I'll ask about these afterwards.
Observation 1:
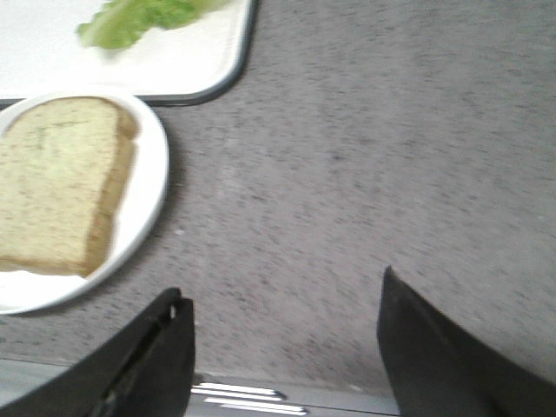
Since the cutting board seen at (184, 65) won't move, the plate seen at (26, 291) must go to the right in the image to meet it.
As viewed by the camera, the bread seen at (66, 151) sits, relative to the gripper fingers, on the left.
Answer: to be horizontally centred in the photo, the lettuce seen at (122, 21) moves right.
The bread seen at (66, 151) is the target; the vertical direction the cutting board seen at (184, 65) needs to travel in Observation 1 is down.
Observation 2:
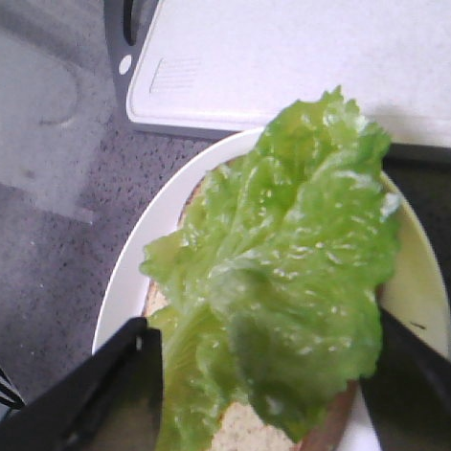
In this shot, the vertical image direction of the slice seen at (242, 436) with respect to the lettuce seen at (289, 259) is down.
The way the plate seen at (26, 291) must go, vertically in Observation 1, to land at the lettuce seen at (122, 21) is up.
